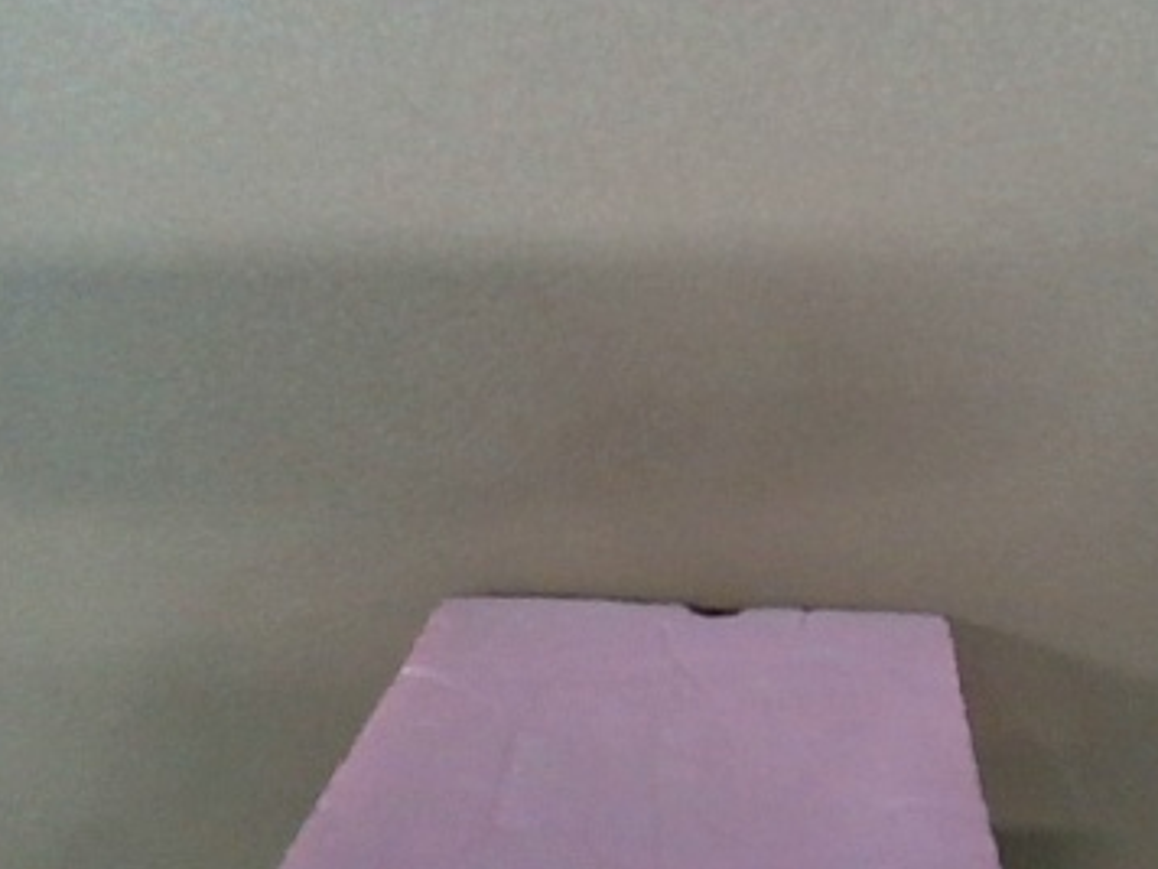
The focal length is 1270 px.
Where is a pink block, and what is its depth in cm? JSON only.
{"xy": [609, 815], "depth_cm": 11.6}
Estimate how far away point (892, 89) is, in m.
0.132
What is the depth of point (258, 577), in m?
0.157
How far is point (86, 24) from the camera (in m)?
0.136
